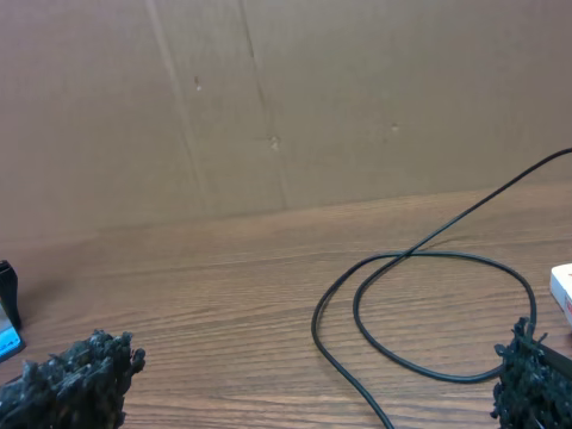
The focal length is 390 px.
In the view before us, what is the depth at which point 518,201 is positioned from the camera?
510 mm

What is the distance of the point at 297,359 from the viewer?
353mm

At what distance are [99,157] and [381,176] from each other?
0.495 m

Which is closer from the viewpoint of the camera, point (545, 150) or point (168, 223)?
point (545, 150)

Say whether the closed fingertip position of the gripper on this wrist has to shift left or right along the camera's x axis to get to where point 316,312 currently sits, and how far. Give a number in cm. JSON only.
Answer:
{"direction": "right", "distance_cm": 2.4}

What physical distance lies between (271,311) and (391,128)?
0.331 m

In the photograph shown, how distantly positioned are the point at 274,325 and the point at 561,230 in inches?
13.90

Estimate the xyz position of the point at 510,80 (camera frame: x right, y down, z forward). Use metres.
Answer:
(0.313, -0.187, 0.510)

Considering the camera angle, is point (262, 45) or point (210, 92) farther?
point (210, 92)

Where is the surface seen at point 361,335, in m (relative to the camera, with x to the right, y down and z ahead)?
(0.072, 0.114, 0.359)

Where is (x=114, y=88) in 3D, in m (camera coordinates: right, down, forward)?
(-0.276, -0.204, 0.650)

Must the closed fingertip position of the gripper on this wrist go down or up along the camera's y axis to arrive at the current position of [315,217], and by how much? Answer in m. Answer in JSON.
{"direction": "up", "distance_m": 0.030}

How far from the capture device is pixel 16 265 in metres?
0.711

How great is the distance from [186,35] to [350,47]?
0.246 m

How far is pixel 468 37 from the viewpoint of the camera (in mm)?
501

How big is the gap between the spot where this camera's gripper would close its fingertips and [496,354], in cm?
27.5

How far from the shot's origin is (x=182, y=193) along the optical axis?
70.5 cm

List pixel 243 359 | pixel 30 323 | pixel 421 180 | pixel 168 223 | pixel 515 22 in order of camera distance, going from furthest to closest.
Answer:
pixel 168 223, pixel 421 180, pixel 30 323, pixel 515 22, pixel 243 359

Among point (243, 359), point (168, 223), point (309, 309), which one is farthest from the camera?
point (168, 223)

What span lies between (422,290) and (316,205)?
291mm

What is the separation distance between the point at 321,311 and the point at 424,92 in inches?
13.86

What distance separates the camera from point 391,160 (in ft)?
1.955

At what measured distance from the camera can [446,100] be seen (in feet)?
1.775

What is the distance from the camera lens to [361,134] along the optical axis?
1.934ft

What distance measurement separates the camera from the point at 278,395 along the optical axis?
1.054 feet

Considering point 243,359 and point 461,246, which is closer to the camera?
point 243,359

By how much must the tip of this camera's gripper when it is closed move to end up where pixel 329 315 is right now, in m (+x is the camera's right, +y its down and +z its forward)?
(0.037, 0.069, 0.302)
